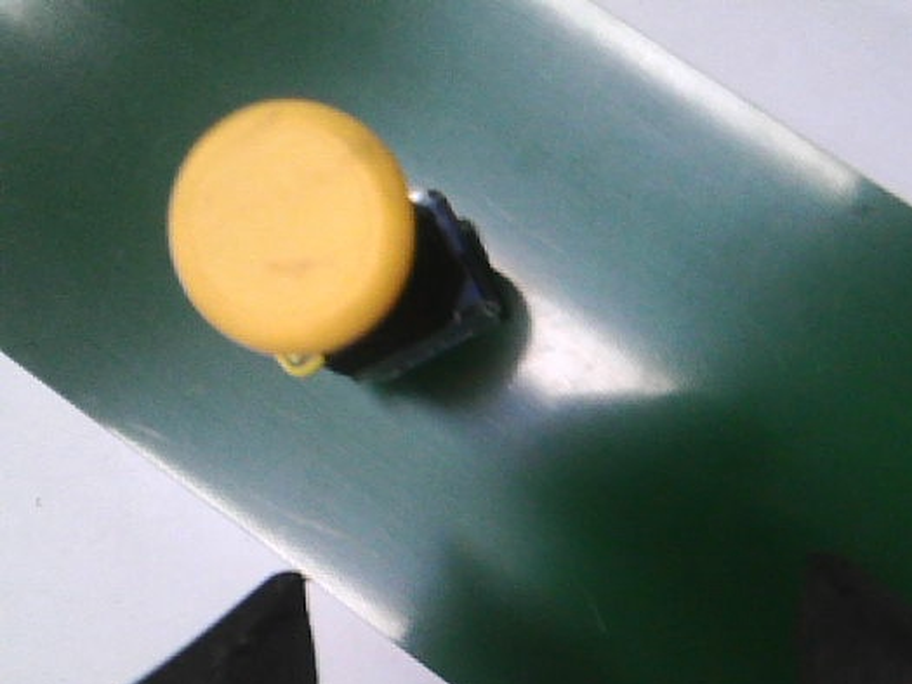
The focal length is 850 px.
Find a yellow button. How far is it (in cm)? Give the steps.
Location: (290, 209)
Edges: (291, 99), (291, 353)
Apparent size = 353 - 99 = 254 px
Actual size: about 3.1 cm
Depth = focal length * actual size / apparent size = 850 * 3.1 / 254 = 10.4 cm
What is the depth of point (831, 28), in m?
0.26
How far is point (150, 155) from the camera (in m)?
0.21
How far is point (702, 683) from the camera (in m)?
0.19
